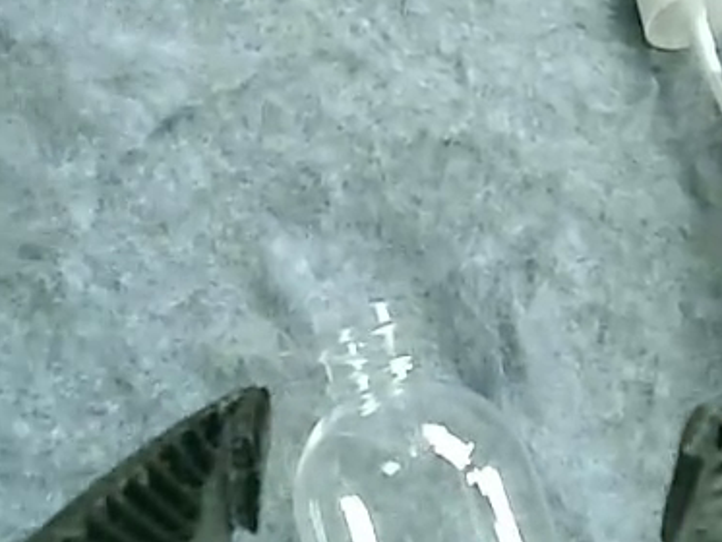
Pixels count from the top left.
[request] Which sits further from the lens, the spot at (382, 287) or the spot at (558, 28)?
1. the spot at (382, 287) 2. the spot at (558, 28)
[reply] 2
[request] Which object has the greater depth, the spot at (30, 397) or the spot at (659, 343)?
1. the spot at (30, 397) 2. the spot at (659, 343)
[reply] 2
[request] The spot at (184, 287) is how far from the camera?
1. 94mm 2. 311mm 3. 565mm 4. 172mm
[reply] 4
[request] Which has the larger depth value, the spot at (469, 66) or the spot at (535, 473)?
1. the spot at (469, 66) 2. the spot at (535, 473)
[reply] 1
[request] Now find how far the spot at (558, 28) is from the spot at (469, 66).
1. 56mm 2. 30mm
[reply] 2
